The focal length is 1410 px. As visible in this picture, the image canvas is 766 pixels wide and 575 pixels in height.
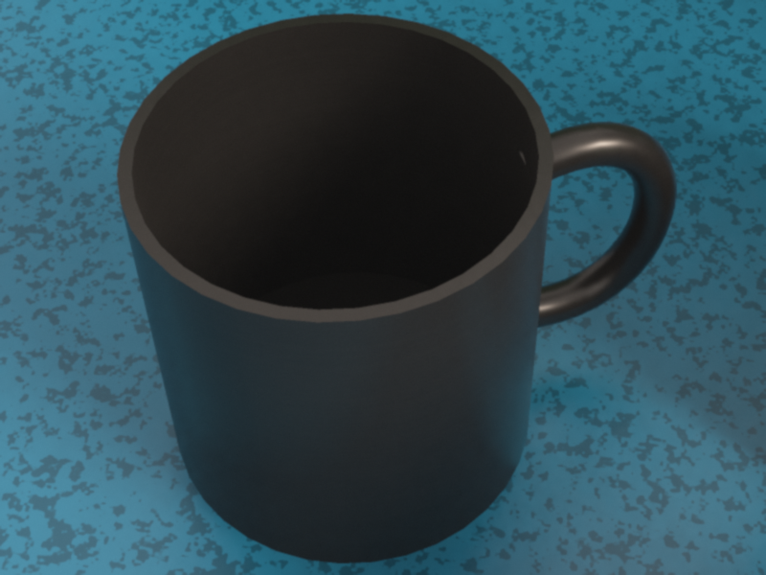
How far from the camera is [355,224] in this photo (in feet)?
1.210

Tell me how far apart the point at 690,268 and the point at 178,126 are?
0.498ft

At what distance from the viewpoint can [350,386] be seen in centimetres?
27.8

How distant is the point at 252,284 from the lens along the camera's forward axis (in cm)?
37.2

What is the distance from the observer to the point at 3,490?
0.346 m

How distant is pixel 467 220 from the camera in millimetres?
350

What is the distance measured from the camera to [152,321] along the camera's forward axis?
0.300 m

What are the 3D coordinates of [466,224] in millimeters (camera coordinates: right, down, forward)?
(21, -16, 351)

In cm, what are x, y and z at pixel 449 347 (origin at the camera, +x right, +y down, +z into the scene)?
(1.3, 1.2, 27.8)

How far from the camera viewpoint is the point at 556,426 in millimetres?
354

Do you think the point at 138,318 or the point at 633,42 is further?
the point at 633,42

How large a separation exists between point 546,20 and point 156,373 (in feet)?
0.587

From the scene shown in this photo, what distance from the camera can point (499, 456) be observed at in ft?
1.073

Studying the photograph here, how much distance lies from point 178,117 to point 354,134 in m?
0.050

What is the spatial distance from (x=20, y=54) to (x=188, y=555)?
0.194 meters

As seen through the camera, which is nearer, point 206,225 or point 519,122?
point 519,122

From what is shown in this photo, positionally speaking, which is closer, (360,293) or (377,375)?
(377,375)
